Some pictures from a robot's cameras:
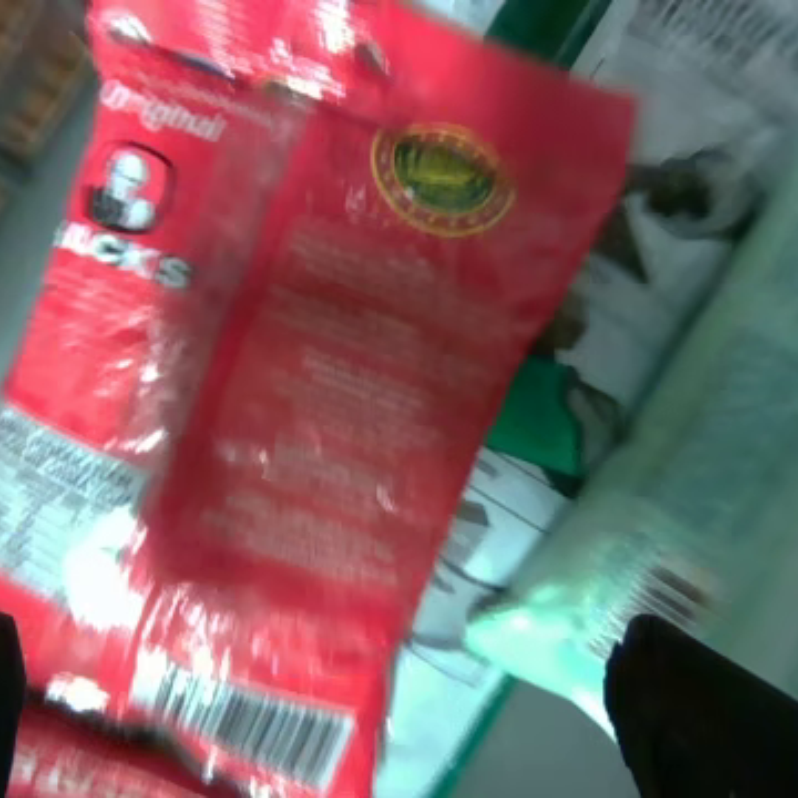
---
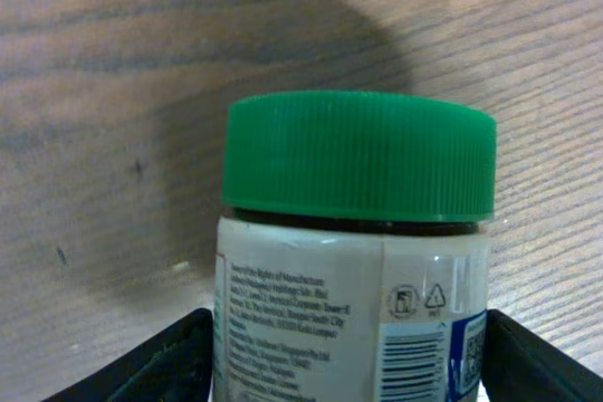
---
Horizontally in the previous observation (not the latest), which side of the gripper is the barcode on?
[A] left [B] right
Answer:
[A]
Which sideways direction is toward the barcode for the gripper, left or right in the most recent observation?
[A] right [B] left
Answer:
[A]
